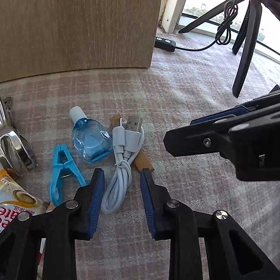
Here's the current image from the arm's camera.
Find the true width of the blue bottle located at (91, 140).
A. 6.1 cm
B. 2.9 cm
B
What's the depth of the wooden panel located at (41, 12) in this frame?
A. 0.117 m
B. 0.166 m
A
